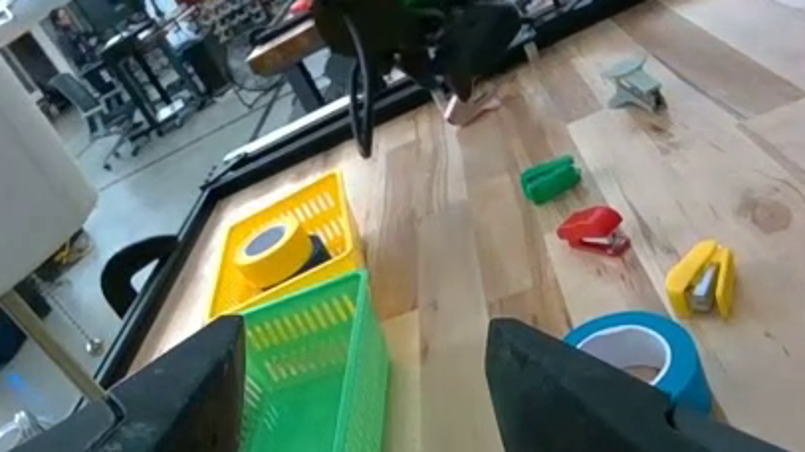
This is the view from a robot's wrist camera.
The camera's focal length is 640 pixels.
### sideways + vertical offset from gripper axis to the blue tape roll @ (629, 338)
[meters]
right by 0.128, down by 0.082

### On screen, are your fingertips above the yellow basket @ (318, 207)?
no

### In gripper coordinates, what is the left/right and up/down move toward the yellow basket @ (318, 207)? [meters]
left by 0.014, down by 0.101

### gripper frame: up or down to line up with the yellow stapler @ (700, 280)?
down

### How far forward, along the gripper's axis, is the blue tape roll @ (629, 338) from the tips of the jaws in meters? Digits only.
0.160

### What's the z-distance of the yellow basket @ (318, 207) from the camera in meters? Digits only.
0.550

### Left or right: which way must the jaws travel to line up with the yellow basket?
left

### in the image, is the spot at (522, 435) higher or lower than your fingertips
lower

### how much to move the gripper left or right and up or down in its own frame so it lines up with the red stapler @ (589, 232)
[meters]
right by 0.145, down by 0.064

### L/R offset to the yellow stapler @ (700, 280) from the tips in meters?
right by 0.170

